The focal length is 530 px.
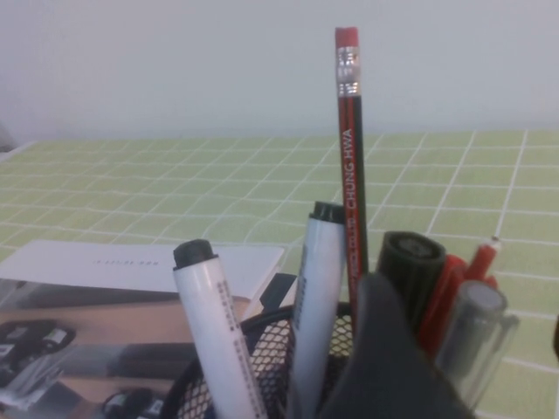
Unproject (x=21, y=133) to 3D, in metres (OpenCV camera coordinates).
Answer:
(-0.427, -0.139, 0.905)

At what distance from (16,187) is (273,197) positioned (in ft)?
1.299

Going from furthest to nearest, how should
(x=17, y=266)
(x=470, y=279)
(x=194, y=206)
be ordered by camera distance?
(x=194, y=206) > (x=17, y=266) > (x=470, y=279)

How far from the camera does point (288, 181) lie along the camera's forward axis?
549 millimetres

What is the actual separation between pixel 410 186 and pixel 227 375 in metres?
0.359

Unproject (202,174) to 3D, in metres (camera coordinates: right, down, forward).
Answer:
(-0.082, -0.048, 0.613)

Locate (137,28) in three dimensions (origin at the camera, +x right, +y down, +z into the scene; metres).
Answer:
(-0.172, -0.239, 0.679)

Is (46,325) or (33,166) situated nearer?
(46,325)

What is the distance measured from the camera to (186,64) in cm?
67.8

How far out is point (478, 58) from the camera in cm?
53.4

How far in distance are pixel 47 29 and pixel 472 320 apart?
77.6 centimetres

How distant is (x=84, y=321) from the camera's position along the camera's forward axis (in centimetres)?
28.9

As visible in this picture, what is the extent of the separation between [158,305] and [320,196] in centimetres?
25.0

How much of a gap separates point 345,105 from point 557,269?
10.29 inches

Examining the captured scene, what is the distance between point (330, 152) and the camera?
0.593 m

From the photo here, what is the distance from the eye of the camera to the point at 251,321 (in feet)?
0.712

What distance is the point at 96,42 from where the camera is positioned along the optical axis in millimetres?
719

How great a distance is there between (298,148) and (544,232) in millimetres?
302

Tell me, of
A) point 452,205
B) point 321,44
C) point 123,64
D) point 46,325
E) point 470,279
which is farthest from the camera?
point 123,64

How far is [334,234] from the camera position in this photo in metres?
0.177

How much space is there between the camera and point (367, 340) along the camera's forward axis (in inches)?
3.31

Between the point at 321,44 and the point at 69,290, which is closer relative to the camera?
the point at 69,290

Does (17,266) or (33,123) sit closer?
(17,266)
